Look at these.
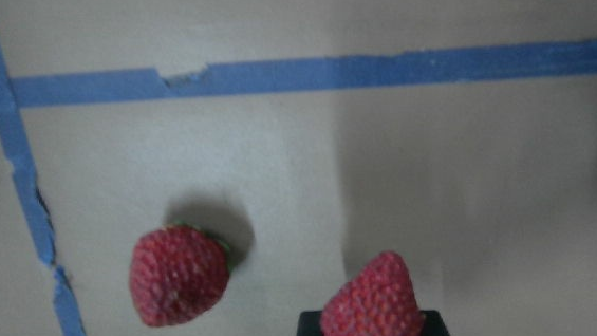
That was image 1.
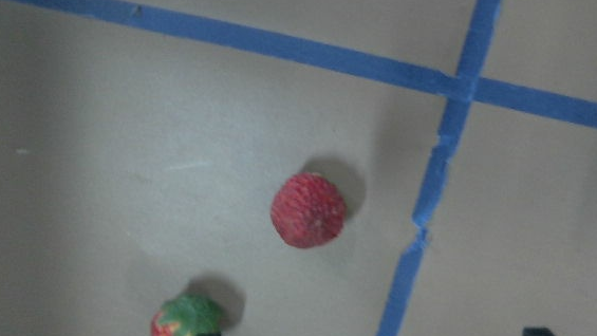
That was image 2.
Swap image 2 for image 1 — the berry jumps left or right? Left
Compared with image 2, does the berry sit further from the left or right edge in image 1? Right
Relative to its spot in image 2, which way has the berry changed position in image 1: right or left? Left
